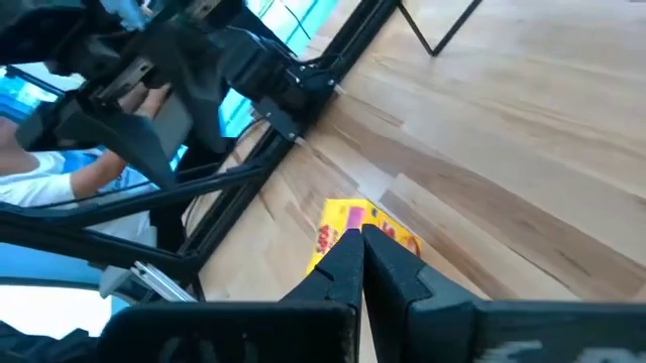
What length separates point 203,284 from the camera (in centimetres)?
57.5

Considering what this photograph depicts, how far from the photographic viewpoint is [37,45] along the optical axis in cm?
19.4

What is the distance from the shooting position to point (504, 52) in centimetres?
37.6

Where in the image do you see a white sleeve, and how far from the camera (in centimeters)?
[41, 187], 90.6 centimeters

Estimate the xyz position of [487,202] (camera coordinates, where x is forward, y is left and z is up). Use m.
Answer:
(0.319, -0.155, -0.020)

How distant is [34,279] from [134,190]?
89.1 cm

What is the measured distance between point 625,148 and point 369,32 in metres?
0.40

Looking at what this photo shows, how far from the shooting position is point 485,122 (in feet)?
1.17

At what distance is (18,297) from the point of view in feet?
3.33

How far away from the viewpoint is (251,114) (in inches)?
27.54

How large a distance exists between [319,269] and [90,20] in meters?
0.23

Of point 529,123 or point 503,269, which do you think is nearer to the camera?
point 503,269

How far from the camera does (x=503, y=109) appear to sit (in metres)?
0.35

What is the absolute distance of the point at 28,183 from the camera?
2.980ft

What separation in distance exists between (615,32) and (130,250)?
67.0cm

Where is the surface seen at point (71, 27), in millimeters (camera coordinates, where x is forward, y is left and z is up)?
(200, 160, 96)

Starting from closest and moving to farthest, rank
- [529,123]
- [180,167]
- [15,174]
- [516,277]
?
1. [516,277]
2. [529,123]
3. [180,167]
4. [15,174]

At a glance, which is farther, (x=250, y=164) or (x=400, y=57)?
(x=250, y=164)
